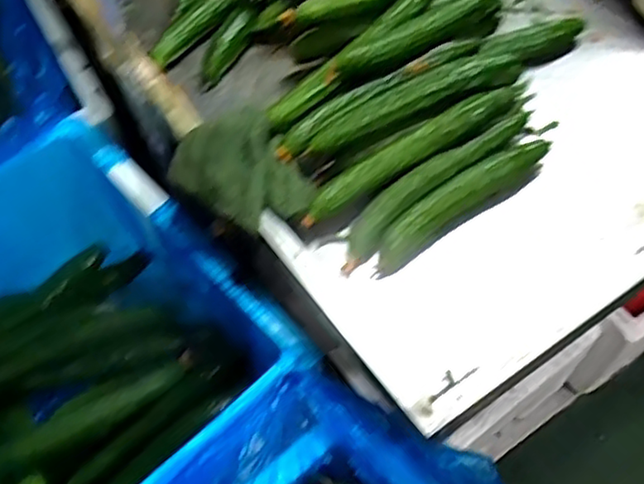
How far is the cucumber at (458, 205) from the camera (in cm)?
63.3
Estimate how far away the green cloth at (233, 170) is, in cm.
63.4
